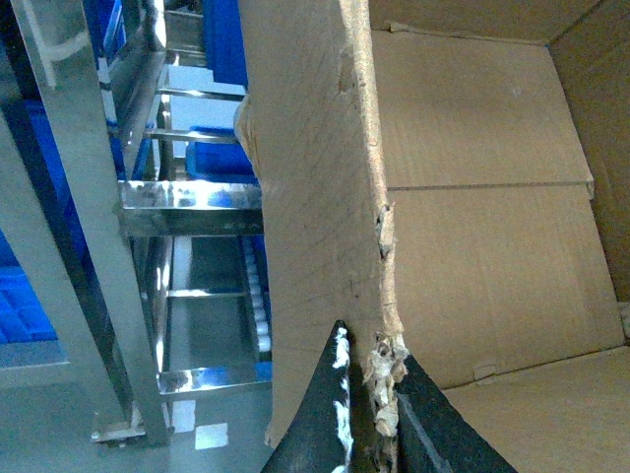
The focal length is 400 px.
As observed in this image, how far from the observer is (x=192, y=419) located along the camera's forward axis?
0.877 m

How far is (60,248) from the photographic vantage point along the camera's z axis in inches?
14.93

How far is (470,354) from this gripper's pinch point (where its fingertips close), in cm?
21.9

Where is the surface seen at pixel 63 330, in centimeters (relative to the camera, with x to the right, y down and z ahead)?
(-31.1, 10.2, 46.7)

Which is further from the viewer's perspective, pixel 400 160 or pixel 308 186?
pixel 400 160

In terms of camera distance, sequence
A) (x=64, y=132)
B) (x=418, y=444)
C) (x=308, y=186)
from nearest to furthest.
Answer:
(x=418, y=444), (x=308, y=186), (x=64, y=132)

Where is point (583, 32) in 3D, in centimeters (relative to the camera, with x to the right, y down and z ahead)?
(23.1, -19.2, 35.4)

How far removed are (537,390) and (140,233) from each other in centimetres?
35.1

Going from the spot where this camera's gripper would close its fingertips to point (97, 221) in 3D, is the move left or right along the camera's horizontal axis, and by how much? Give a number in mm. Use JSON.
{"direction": "left", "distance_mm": 214}

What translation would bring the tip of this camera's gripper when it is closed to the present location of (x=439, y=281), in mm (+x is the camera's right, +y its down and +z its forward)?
(75, 4, 192)

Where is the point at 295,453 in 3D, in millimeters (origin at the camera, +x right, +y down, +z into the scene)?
(-5, 32, 61)

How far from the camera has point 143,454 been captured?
80.1 centimetres

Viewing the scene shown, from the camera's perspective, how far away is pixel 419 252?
292mm

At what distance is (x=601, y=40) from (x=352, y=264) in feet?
1.286

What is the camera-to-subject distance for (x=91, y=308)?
47.3 centimetres

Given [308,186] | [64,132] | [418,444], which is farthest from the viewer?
[64,132]

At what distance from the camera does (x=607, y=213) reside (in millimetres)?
347

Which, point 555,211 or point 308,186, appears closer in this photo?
point 308,186

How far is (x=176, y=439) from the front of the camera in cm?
83.7

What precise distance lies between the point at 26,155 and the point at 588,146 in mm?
477

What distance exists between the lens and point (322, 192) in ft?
0.357

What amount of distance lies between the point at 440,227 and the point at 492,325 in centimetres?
8.4

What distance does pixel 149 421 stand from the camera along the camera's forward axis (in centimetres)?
70.8

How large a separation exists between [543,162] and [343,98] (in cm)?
32.3

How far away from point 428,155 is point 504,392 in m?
0.182

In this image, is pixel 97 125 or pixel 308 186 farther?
pixel 97 125

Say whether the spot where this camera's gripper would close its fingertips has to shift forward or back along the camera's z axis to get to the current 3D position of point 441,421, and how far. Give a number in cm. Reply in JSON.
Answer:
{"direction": "back", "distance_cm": 3.3}
